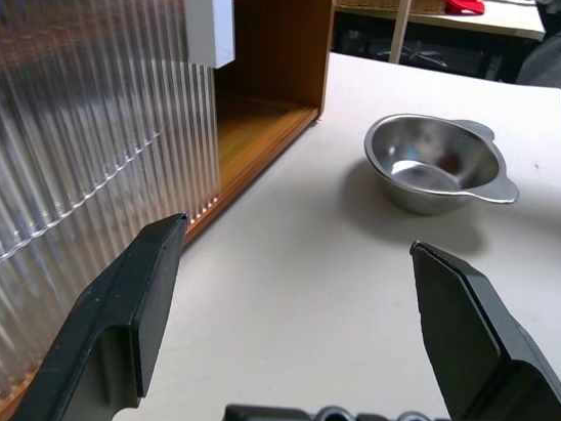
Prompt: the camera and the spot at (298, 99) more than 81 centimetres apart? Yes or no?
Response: No

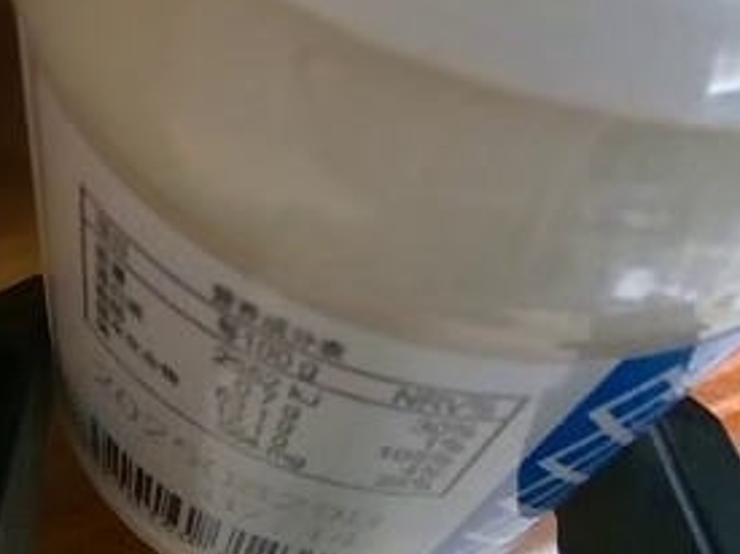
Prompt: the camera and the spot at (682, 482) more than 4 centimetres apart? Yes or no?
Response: Yes

